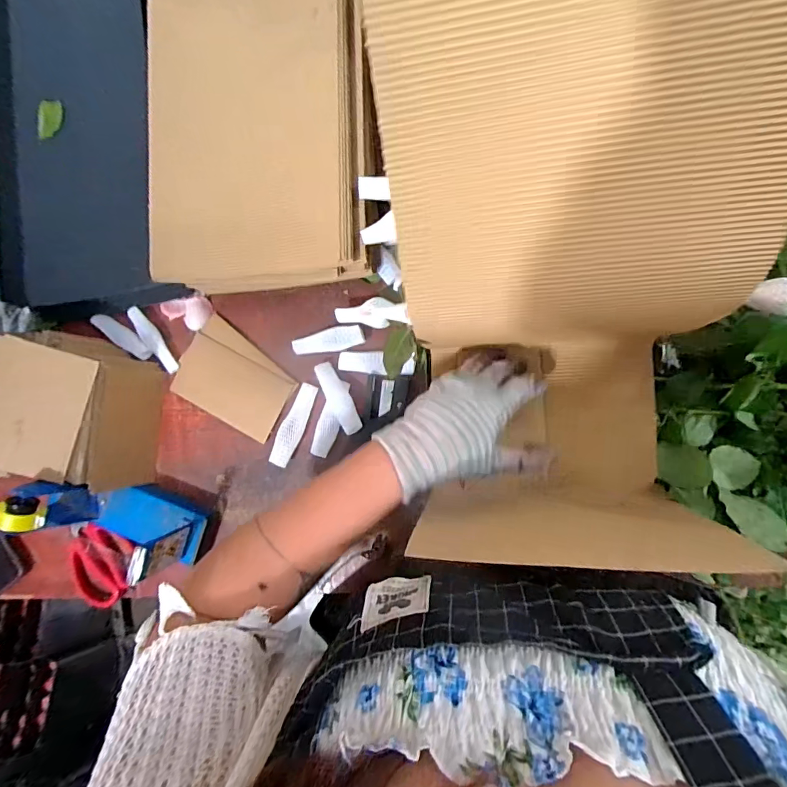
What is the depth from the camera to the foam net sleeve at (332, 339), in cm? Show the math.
Edge pixels: (295, 353), (362, 330)
True size parallel to the image plane ≈ 8.1 cm
Size in the image = sqrt((362 - 295)^2 + (353 - 330)^2) = 71 px
Focal length ≈ 460 px
Depth = focal length * true size / size in the image = 460 * 8.1 / 71 = 52.5 cm
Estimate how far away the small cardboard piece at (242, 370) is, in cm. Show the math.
Edge pixels: (183, 352), (282, 411)
True size parallel to the image plane ≈ 13.8 cm
Size in the image = sqrt((282 - 183)^2 + (411 - 352)^2) = 115 px
Depth = focal length * true size / size in the image = 460 * 13.8 / 115 = 55.2 cm
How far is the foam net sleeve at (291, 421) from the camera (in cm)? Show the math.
Edge pixels: (313, 385), (274, 465)
True size parallel to the image plane ≈ 10.3 cm
Size in the image = sqrt((313 - 274)^2 + (465 - 385)^2) = 89 px
Depth = focal length * true size / size in the image = 460 * 10.3 / 89 = 53.2 cm
